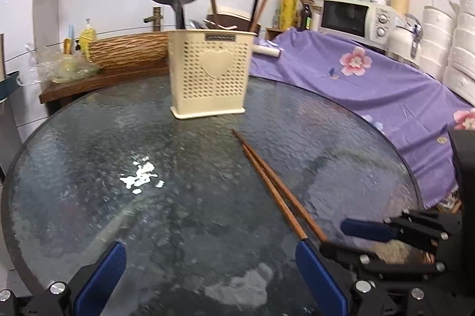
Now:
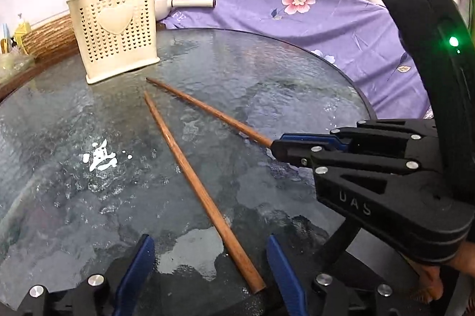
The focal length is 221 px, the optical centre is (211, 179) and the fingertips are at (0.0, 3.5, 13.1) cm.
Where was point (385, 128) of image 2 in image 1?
[423, 223]
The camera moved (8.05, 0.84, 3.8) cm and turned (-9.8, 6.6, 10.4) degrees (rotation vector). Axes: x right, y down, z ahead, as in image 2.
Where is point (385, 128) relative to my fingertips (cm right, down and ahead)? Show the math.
Match in image 1: (423, 223)
Lens distortion: too large to triangulate
Depth ~ 11.6 cm
Right of the camera ~ 12.2 cm
Down from the camera ~ -3.6 cm
From the fingertips = (right, down, depth) - fingertips = (12.2, -3.6, 11.6) - (0.0, 3.5, 13.1) = (12.2, -7.1, -1.5) cm
Is that point where the fingertips would close? no
